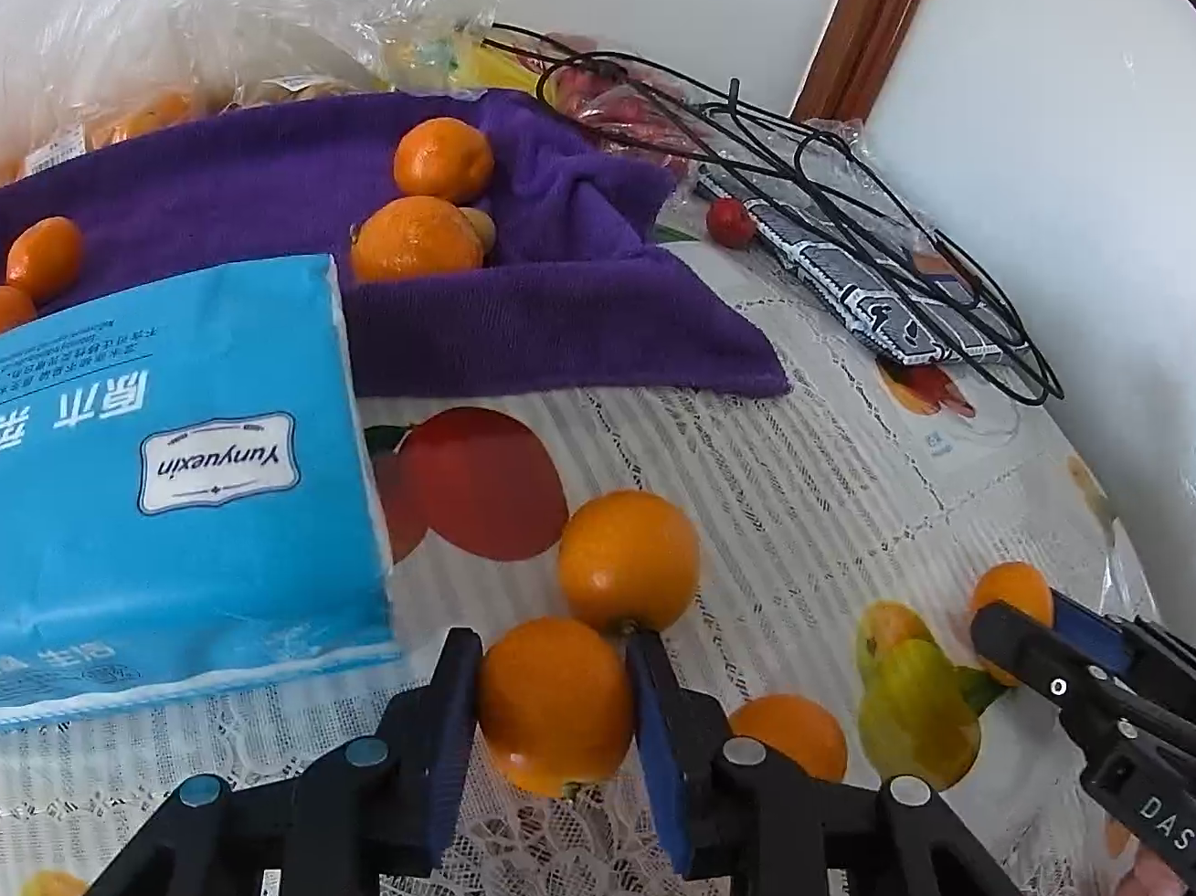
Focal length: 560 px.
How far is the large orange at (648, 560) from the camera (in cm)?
12.7
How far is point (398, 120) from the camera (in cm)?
24.8
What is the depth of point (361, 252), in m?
0.15
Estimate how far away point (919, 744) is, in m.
0.13
